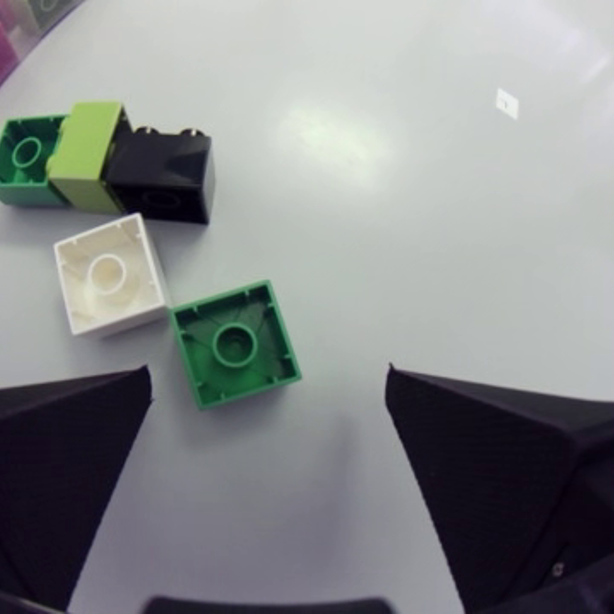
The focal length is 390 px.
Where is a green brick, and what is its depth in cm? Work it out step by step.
Location: (239, 359)
Edge pixels: (220, 296), (249, 394)
Apparent size = sqrt((249 - 220)^2 + (394 - 296)^2) = 102 px
Physical size: about 3.1 cm
Distance = focal length * physical size / apparent size = 390 * 3.1 / 102 = 11.9 cm
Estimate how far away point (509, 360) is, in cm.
13.9
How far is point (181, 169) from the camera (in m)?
0.11
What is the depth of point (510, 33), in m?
0.19
